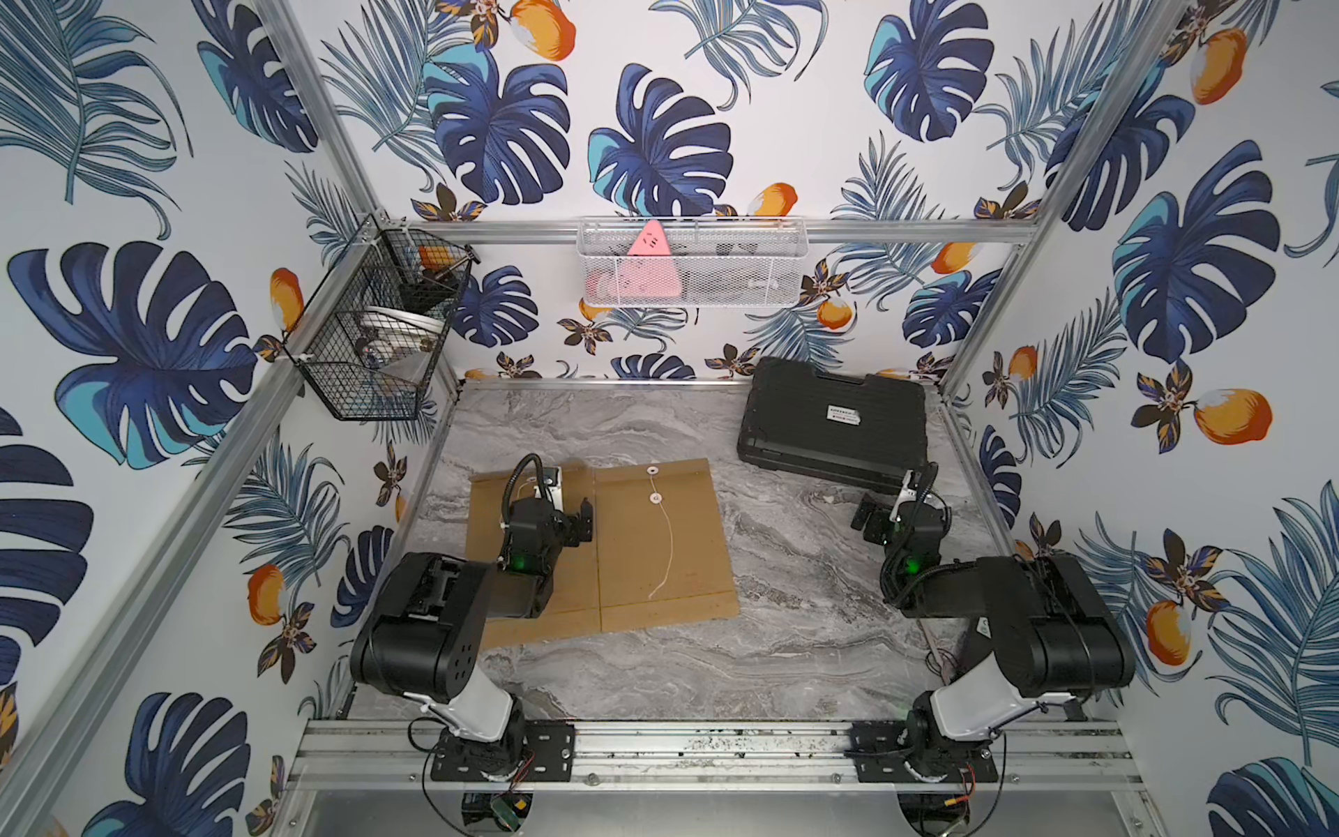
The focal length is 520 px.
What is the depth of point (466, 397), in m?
1.234
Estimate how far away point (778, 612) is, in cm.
90.0
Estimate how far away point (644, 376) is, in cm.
128.0
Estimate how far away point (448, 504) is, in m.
1.042
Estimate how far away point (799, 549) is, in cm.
97.4
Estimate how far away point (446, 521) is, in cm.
101.5
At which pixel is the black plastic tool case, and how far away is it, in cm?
(873, 430), 107.2 cm
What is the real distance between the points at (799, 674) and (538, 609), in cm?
43.0
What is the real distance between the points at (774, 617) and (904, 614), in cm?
23.4
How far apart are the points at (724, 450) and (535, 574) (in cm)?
50.6
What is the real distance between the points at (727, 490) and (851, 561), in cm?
26.9
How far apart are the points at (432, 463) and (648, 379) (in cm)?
53.3
